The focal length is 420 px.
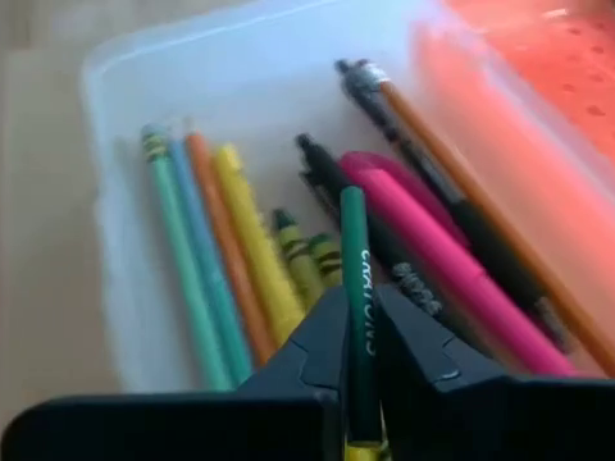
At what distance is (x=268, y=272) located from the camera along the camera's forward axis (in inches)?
5.17

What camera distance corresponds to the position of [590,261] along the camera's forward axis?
0.134m

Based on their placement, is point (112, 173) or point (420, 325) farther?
point (112, 173)

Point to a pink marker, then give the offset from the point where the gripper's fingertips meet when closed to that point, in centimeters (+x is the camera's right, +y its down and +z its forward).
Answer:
(437, 261), offset (2.9, -0.9, 2.5)

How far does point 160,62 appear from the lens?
0.219 metres

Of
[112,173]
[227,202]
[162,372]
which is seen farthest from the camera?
[112,173]

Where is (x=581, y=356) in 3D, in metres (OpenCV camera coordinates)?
(0.080, 0.037, 0.118)

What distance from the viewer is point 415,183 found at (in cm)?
15.6

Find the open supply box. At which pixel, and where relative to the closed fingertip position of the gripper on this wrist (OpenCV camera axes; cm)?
[142,77], offset (-9.6, -9.7, 10.3)

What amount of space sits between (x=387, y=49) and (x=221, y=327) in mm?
151

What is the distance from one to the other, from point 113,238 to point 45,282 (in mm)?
27

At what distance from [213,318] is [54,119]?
0.449 feet

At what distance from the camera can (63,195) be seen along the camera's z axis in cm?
16.9

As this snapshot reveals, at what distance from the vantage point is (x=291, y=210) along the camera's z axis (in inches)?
6.35

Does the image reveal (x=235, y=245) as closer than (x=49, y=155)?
Yes

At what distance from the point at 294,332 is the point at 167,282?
3.26 inches

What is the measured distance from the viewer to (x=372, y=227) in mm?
142

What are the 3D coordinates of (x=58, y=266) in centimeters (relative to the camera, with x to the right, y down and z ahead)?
(-9.0, 1.3, 15.1)

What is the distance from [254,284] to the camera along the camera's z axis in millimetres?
132
